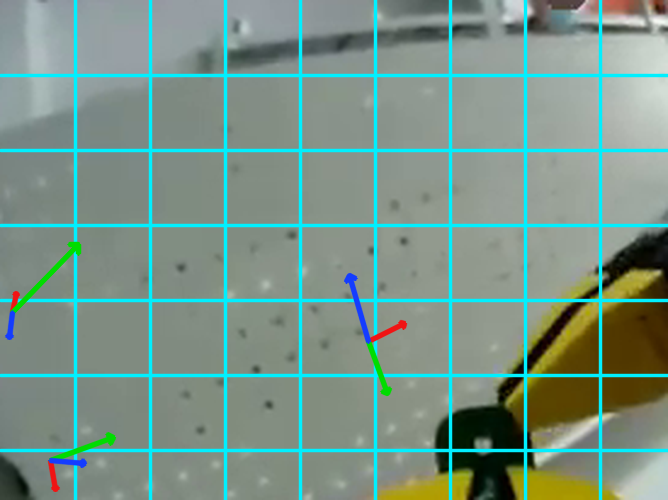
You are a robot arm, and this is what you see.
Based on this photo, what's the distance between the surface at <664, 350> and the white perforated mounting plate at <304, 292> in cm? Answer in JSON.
{"answer_cm": 26.8}

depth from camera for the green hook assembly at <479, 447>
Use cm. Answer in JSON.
{"answer_cm": 11.1}

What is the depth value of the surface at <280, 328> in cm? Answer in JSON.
{"answer_cm": 34.2}

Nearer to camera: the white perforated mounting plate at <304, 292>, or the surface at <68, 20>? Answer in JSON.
{"answer": "white perforated mounting plate at <304, 292>"}

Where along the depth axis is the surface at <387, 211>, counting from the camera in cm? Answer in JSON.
{"answer_cm": 36.3}

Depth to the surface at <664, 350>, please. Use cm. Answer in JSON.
{"answer_cm": 9.4}

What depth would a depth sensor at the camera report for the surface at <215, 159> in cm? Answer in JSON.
{"answer_cm": 32.7}

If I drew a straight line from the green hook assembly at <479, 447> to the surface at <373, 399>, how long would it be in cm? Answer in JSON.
{"answer_cm": 25.8}

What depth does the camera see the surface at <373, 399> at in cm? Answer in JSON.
{"answer_cm": 36.2}

